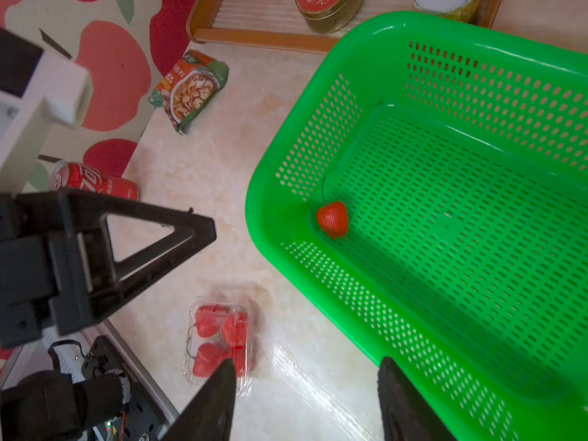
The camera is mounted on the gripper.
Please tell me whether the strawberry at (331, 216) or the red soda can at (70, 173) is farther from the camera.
red soda can
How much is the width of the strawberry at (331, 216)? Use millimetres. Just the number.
36
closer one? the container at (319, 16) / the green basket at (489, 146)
green basket
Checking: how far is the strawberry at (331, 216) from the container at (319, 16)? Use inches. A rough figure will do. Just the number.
11
